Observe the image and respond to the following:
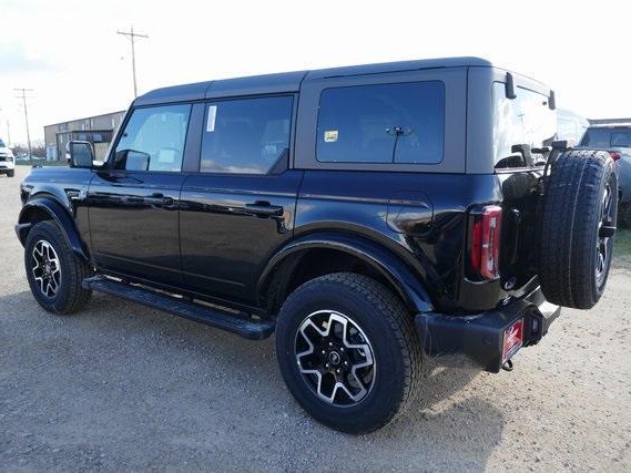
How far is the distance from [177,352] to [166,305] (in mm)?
464

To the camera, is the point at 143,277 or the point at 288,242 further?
the point at 143,277

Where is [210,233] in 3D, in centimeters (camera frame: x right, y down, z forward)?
(-70, -2, 349)

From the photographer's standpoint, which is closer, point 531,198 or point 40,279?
point 531,198

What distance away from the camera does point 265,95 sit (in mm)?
3359

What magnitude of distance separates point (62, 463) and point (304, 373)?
4.33ft

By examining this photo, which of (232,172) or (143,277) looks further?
(143,277)

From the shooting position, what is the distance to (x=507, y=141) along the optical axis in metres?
2.73

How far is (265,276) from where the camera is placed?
324 centimetres

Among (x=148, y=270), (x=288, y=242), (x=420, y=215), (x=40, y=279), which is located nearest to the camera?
(x=420, y=215)

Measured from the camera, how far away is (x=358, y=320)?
9.01 ft

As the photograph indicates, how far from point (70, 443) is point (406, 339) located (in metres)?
1.88

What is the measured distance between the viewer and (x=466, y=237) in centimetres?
246

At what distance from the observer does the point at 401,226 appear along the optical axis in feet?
8.60

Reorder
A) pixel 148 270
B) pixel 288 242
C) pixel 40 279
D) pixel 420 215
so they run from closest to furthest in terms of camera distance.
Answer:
pixel 420 215
pixel 288 242
pixel 148 270
pixel 40 279

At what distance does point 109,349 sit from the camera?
13.2 ft

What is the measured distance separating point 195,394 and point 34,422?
0.91 metres

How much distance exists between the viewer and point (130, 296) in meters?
3.95

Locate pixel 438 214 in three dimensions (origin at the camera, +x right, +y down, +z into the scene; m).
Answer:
(0.60, -0.11, 2.51)

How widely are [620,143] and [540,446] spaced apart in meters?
8.04

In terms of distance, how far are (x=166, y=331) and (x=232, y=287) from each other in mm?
1209

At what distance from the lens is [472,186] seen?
2.48 m

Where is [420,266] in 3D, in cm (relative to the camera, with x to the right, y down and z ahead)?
(53, 15, 261)
